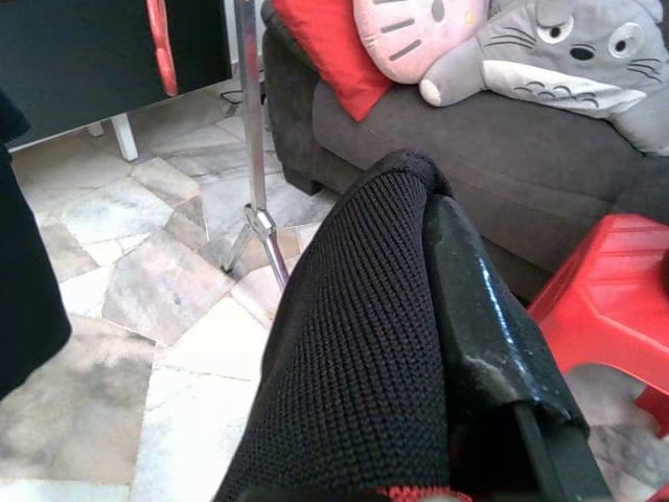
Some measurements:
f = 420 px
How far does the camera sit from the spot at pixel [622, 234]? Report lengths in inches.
25.0 inches or so.
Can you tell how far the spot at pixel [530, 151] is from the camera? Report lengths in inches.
Its depth is about 32.4 inches.
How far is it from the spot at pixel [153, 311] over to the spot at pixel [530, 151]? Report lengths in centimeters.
Roughly 90.2 centimeters.
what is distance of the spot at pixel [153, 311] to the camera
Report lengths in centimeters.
Its depth is about 100.3 centimeters.
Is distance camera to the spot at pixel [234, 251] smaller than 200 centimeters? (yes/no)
yes
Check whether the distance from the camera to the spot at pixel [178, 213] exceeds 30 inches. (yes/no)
yes
